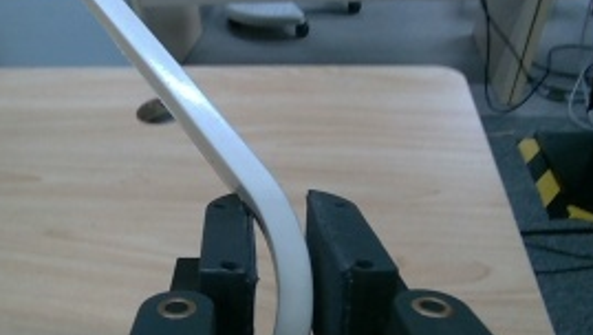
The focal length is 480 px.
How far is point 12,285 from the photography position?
24.8 cm

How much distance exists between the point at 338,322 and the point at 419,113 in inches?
12.84

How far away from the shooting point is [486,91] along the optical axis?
1.599m

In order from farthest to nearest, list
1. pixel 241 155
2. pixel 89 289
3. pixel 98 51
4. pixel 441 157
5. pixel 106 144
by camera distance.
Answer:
pixel 98 51, pixel 106 144, pixel 441 157, pixel 89 289, pixel 241 155

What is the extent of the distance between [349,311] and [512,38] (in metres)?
1.531

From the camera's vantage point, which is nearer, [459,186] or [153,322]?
[153,322]

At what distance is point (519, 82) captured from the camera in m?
1.498

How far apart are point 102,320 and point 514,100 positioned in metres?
1.525

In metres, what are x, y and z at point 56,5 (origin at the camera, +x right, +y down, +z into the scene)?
(-0.779, -0.526, 1.498)

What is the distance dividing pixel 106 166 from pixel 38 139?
3.23 inches

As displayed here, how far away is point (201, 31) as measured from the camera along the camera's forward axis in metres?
2.093

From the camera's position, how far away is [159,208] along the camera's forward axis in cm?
30.1

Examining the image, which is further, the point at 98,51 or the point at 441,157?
the point at 98,51

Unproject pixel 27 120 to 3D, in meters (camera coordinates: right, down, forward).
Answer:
(-0.237, -0.042, 0.399)

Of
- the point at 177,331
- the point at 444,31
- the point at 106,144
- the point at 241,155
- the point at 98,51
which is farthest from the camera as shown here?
the point at 444,31

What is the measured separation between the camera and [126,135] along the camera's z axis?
1.224 ft

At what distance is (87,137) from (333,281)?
0.346 meters

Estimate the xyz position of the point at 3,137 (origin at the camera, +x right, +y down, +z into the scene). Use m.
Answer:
(-0.247, -0.026, 0.377)

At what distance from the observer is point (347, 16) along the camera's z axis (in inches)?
84.21

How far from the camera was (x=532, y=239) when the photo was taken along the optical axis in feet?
3.735

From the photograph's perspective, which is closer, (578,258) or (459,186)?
(459,186)

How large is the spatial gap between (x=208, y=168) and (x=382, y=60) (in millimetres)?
1549

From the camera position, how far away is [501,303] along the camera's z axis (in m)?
0.241
